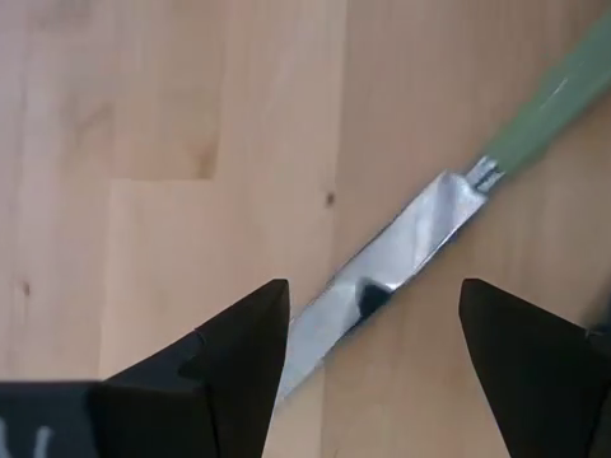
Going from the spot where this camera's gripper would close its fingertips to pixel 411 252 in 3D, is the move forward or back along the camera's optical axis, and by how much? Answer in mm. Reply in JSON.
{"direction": "forward", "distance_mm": 23}

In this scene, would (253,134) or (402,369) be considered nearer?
(402,369)

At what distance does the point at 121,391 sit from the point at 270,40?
0.142m

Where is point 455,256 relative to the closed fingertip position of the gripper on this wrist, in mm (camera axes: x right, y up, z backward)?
(29, 11, -20)

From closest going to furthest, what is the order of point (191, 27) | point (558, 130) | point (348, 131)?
point (558, 130) → point (348, 131) → point (191, 27)

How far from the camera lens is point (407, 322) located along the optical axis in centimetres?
13.1

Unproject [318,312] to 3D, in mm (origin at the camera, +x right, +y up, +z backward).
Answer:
(5, -28, -140)

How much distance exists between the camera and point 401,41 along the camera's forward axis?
5.48 inches

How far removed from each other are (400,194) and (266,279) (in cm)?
5.5

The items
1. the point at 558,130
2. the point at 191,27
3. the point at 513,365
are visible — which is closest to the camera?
the point at 513,365

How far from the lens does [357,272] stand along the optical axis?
0.448ft

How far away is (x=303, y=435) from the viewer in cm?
13.9

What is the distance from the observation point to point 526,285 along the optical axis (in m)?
0.121

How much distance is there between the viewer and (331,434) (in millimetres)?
136

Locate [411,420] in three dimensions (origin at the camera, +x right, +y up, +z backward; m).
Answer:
(0.034, -0.061, -0.129)

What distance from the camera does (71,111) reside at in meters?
0.182

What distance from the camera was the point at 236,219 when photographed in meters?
0.154

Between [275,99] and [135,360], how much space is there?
4.43 inches

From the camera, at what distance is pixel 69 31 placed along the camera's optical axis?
0.611 feet

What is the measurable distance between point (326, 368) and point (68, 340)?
0.358ft

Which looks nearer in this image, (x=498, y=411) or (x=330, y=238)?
(x=498, y=411)

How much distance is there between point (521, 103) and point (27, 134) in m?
0.200

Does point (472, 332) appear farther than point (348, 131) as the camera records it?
No

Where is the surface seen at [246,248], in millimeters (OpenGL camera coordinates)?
(-21, -7, -152)

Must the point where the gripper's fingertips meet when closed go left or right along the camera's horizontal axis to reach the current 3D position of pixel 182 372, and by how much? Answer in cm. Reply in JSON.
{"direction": "left", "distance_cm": 3.7}

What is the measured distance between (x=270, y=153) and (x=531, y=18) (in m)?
0.097

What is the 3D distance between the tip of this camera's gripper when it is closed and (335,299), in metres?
0.032
